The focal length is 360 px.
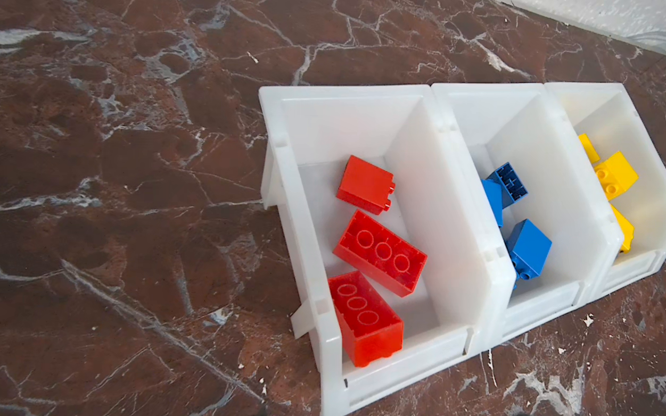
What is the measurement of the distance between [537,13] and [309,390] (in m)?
0.590

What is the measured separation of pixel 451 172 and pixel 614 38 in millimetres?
586

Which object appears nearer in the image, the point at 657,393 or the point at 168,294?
the point at 168,294

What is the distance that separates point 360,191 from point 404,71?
15.7cm

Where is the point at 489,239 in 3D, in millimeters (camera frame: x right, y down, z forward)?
(103, 19, 221)

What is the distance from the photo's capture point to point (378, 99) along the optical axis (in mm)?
243

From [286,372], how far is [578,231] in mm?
250

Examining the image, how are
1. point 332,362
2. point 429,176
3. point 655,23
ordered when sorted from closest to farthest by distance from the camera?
point 332,362
point 429,176
point 655,23

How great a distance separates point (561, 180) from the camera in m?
0.280

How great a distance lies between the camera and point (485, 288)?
21.6 cm

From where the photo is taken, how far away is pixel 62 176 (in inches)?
10.10

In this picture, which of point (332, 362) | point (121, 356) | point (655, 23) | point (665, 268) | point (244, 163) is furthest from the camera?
point (655, 23)

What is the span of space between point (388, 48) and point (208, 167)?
0.217 meters

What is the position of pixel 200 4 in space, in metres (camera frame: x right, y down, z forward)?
(-0.107, -0.159, 0.336)

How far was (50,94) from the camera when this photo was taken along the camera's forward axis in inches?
10.84

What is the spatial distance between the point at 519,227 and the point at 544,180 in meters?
0.046

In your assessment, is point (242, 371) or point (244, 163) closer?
point (242, 371)

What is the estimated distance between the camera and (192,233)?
261 mm

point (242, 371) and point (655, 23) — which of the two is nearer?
point (242, 371)

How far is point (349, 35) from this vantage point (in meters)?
0.368

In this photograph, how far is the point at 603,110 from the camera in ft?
1.139

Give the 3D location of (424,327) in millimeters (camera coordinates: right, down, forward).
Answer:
(73, 88, 269)

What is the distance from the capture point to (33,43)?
286 mm
